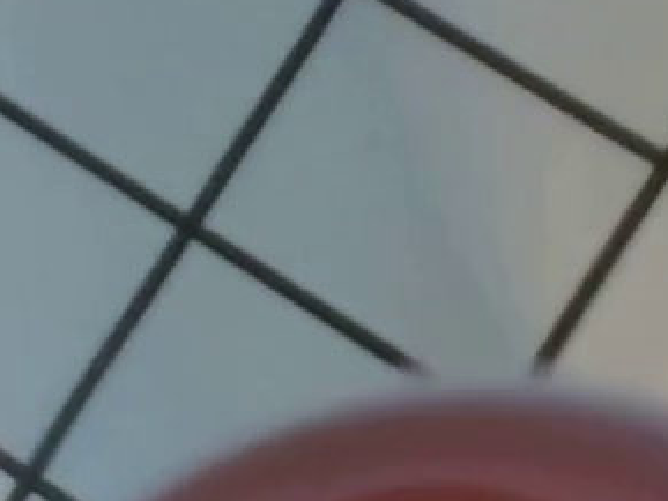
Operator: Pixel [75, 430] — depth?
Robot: 19.2cm.
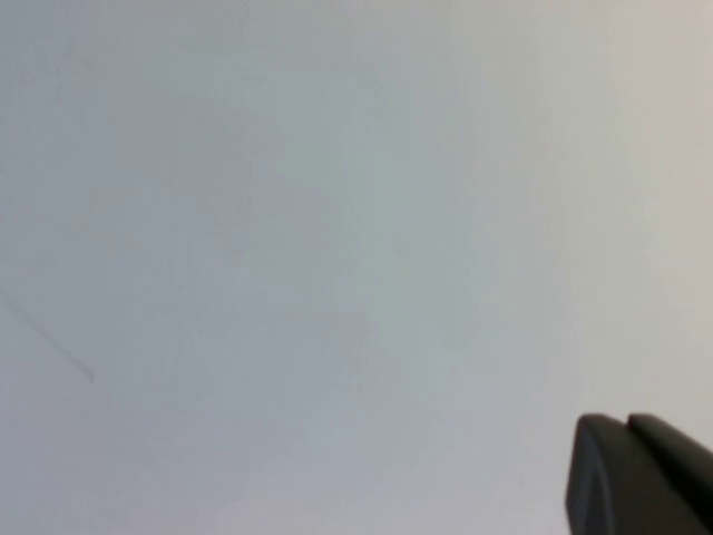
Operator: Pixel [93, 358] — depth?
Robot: 36.1cm.
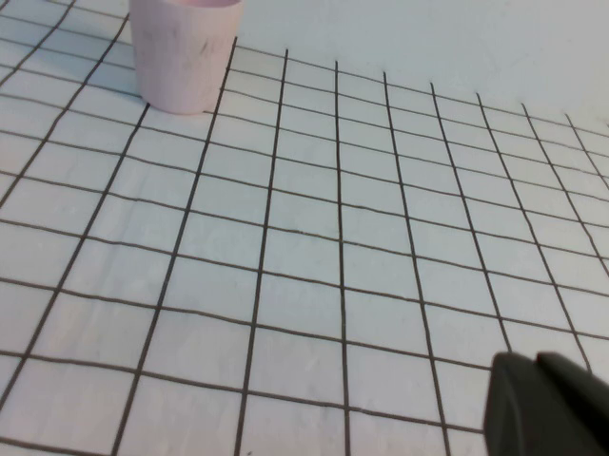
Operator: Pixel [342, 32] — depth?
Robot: 48.5cm.
